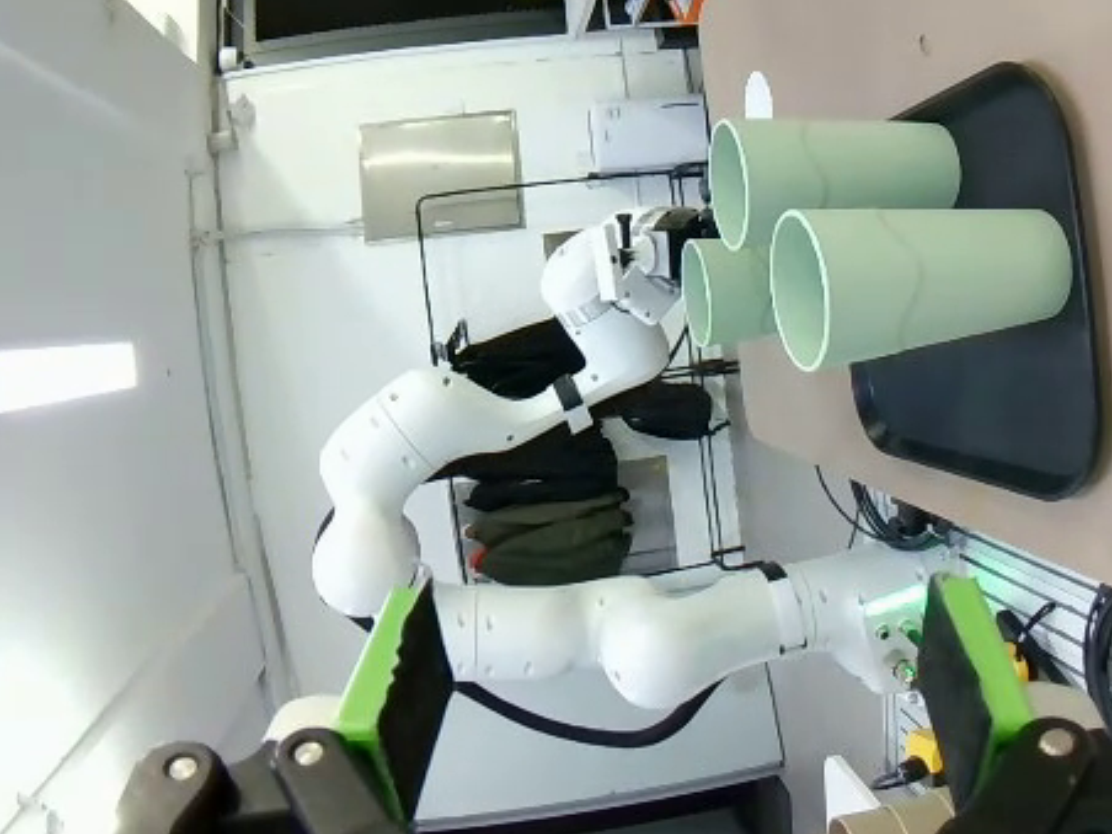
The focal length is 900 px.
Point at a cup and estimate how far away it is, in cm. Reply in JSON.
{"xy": [778, 166], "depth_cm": 53.6}
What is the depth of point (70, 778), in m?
1.816
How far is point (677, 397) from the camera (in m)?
3.994
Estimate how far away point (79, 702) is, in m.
2.019
